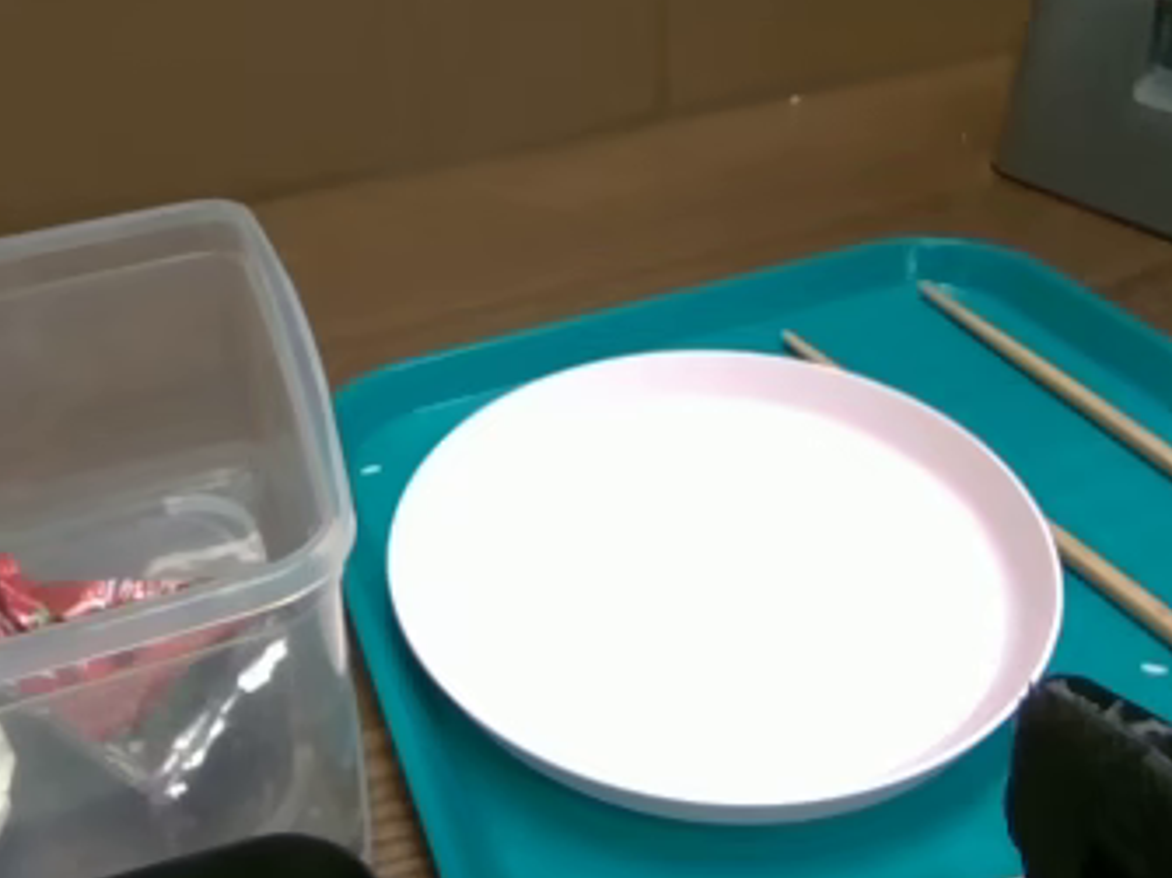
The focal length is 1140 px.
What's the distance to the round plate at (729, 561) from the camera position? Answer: Somewhere near 342 millimeters.
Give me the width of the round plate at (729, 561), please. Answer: I'd say 180 millimeters.
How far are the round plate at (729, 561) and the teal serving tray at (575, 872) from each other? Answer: ~109 millimeters
